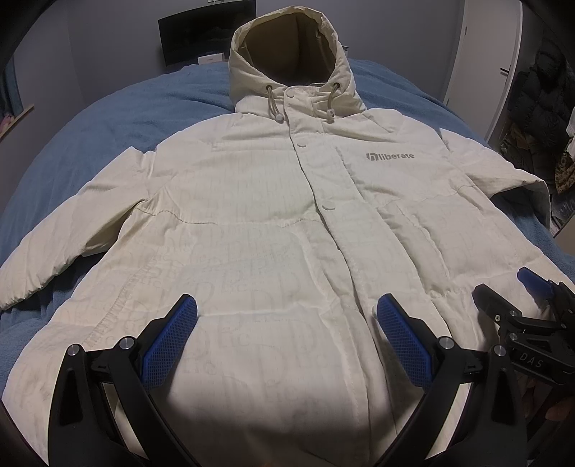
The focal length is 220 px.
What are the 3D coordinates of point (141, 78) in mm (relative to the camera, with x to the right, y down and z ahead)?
(-1210, -1292, 1150)

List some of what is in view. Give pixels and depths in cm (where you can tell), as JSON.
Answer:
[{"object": "cream hooded padded jacket", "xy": [272, 215], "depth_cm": 23.8}, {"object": "dark monitor", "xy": [201, 28]}, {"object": "blue bed cover", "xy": [107, 119]}]

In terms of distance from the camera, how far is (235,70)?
13.45 inches

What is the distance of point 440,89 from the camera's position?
156.3 cm

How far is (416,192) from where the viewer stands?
25.5 centimetres

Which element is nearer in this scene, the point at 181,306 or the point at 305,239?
the point at 181,306

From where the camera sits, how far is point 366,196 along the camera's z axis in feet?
0.827

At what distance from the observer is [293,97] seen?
0.354 meters

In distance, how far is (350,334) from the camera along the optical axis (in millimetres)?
113

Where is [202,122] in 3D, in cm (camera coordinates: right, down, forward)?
(-17.1, -22.4, 37.0)

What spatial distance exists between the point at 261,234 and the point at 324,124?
0.880 ft

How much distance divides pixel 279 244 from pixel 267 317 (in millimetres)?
84

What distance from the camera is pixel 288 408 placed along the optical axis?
75 mm

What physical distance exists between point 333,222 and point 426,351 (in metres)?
0.162

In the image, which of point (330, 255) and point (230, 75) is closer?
point (330, 255)

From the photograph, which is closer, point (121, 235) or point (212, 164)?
point (121, 235)

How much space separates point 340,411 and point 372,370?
29 millimetres

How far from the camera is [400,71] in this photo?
141.5 cm
